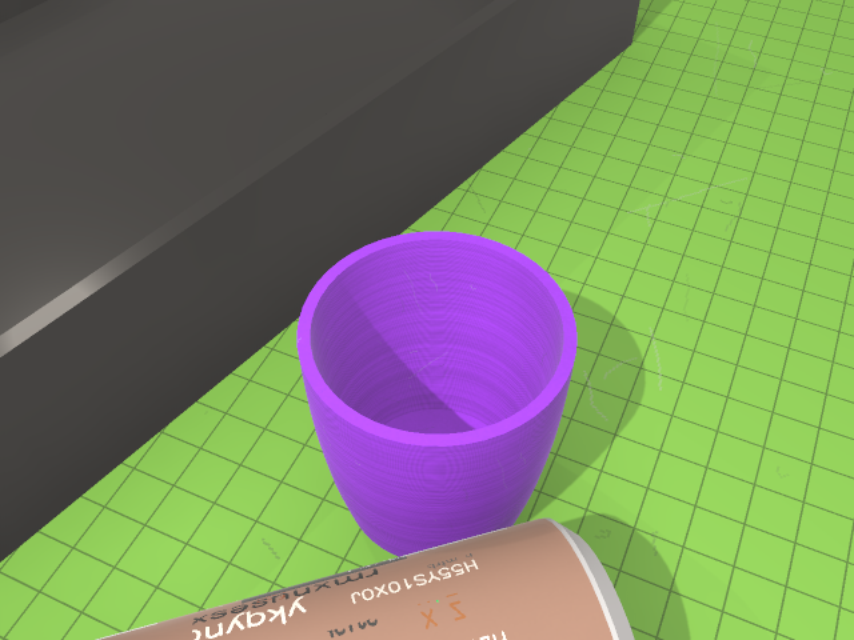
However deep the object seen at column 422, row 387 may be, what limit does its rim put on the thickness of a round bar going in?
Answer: About 2.1 inches.
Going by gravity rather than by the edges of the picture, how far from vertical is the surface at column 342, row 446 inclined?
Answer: About 2°.
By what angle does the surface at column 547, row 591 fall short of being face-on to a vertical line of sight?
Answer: About 6°.
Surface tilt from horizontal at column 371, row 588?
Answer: About 32°.
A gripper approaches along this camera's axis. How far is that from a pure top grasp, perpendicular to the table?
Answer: About 41°.
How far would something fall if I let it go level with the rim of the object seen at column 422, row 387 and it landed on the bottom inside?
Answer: About 2.4 inches.
